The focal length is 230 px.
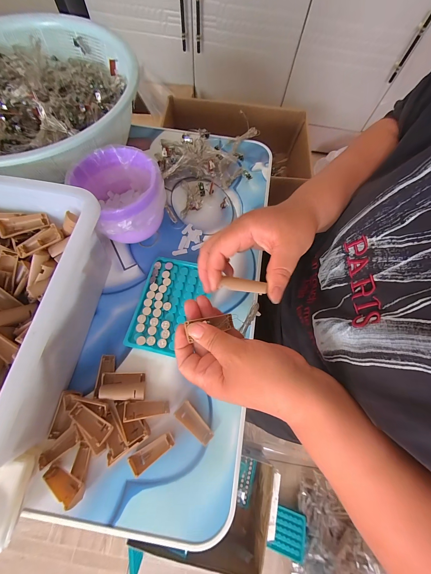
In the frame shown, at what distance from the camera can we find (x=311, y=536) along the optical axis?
0.591 metres

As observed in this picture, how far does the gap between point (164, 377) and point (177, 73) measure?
115.5 centimetres

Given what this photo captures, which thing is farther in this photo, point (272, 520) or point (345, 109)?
point (345, 109)

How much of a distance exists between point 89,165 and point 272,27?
1019 mm

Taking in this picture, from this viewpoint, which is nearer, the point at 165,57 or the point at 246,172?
the point at 246,172

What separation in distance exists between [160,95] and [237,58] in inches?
13.31

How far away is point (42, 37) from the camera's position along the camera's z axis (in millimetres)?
396

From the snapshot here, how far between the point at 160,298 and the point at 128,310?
4.8 centimetres

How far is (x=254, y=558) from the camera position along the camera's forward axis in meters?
0.553

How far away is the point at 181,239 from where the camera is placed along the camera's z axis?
0.356 metres

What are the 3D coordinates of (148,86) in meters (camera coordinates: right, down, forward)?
(-0.277, -0.832, 0.950)

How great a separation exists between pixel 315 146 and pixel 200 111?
0.756 m

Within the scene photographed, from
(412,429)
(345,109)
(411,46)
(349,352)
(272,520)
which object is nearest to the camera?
(412,429)

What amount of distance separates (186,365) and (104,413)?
4.90 inches

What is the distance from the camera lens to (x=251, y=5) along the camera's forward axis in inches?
29.82

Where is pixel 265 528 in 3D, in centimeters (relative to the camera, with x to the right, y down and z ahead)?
(11.9, 57.8, 54.7)

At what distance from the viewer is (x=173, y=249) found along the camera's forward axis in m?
0.351

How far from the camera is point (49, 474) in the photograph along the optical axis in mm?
241

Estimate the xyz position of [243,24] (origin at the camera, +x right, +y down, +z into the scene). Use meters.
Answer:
(0.099, -0.924, 0.805)

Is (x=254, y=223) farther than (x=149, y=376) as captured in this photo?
No

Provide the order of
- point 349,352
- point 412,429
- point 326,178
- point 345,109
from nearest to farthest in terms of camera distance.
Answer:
point 412,429
point 349,352
point 326,178
point 345,109

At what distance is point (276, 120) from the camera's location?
0.685m

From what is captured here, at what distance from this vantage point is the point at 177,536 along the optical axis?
0.231 meters
